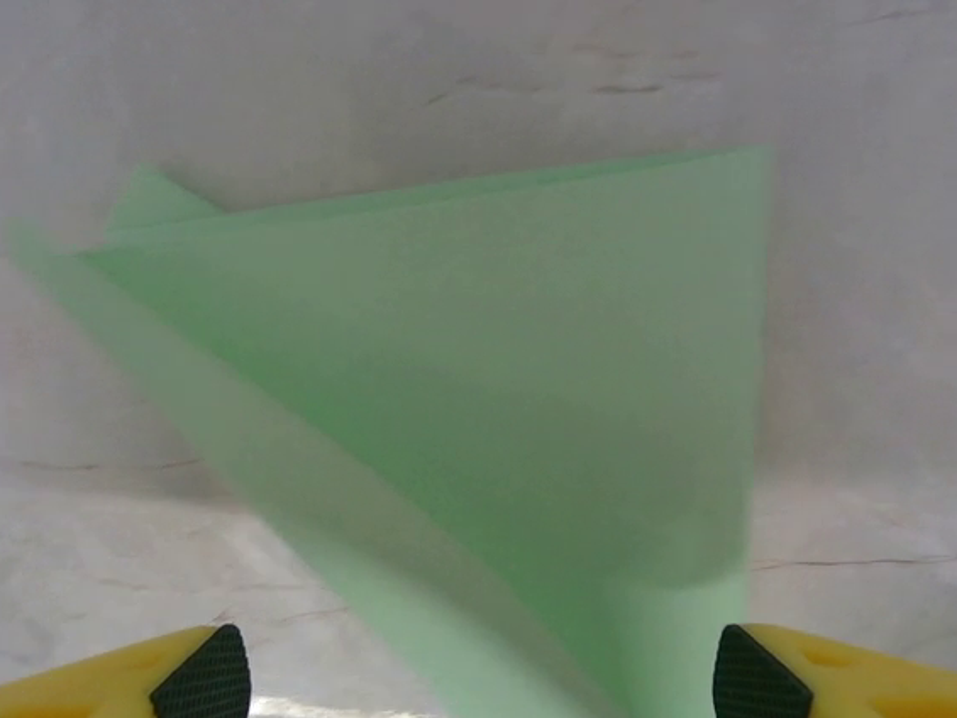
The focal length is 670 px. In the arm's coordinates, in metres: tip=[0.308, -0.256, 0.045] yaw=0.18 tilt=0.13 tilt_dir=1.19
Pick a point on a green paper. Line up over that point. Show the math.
Green paper: pixel (529, 347)
Where the gripper would land: (467, 559)
Error right in the picture ≈ 0.010 m
Error up in the picture ≈ 0.038 m
Picture right, in the arm's axes = (cos(yaw), sin(yaw)) = (cos(0.18), sin(0.18)) = (0.984, 0.179)
Picture up, in the arm's axes = (-sin(yaw), cos(yaw)) = (-0.179, 0.984)
Move = error right × picture right + error up × picture up = 0.010 × (0.984, 0.179) + 0.038 × (-0.179, 0.984) = (0.003, 0.039) m
Target = tip + move = (0.308, -0.256) + (0.003, 0.039) = (0.311, -0.217) m
Length of the move = √(0.003² + 0.039²) = 0.039 m
Lined up to begin with (within 0.02 m)? 0.039 ≥ 0.02, so no
